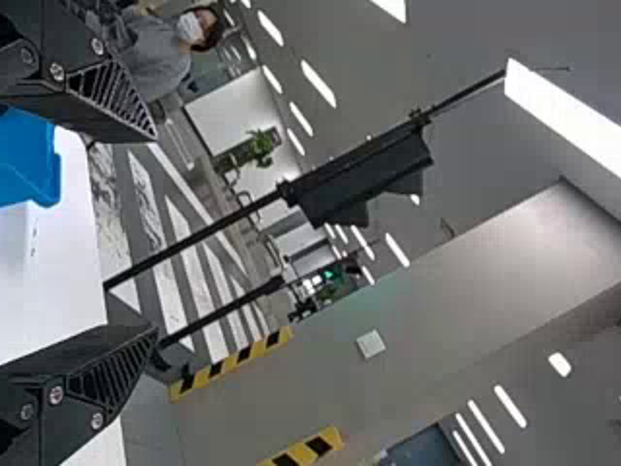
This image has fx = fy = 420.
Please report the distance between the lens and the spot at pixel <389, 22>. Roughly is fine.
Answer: 394 cm
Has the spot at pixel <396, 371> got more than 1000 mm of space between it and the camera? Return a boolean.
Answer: True
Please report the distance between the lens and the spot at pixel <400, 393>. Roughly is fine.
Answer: 213 cm
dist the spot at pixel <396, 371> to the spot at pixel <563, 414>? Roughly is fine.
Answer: 318 cm
